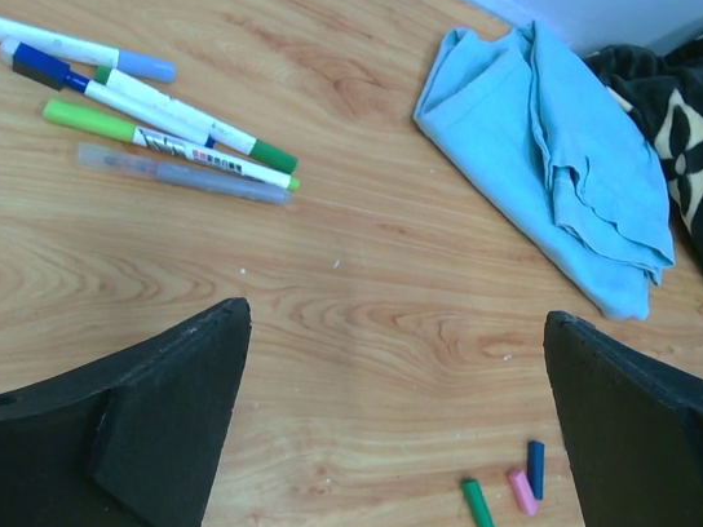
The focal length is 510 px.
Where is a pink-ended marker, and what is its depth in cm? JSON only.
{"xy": [516, 477], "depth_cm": 36.8}
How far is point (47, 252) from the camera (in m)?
0.25
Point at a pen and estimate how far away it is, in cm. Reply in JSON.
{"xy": [241, 141], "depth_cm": 31.3}
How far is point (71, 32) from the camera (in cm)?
28.1
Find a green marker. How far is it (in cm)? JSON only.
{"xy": [66, 113], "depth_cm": 26.0}
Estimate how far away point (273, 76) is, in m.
0.35
